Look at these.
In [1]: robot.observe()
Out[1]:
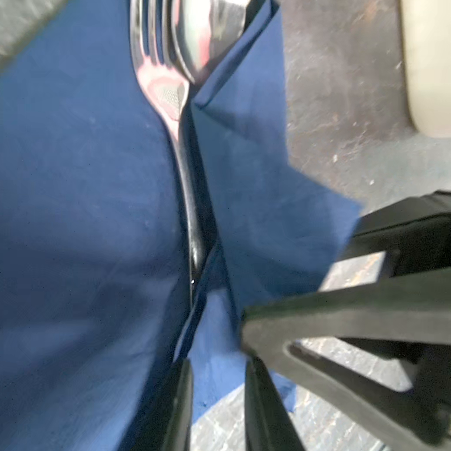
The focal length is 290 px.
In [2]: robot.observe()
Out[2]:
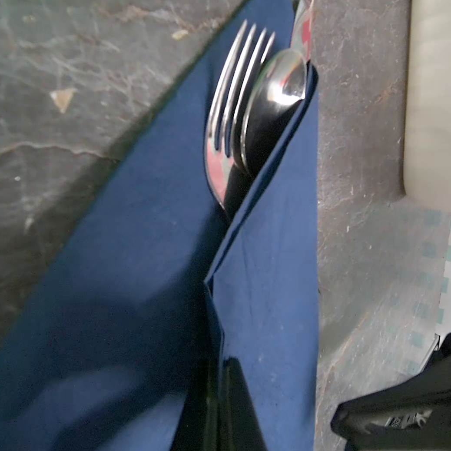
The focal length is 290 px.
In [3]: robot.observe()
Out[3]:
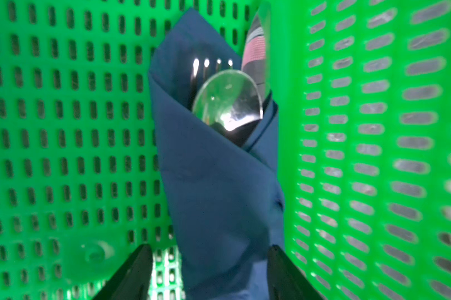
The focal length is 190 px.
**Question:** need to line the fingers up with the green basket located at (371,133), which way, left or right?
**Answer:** right

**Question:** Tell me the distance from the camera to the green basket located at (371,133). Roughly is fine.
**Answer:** 0.07 m

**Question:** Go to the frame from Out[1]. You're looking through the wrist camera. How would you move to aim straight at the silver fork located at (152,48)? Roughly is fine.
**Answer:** 0.02 m to the left, then 0.09 m up

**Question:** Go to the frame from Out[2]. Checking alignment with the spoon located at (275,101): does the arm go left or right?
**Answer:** right

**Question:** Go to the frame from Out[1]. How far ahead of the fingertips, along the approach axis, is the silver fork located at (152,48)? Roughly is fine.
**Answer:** 0.06 m

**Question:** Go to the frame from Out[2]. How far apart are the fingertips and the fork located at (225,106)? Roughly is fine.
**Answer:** 0.08 m

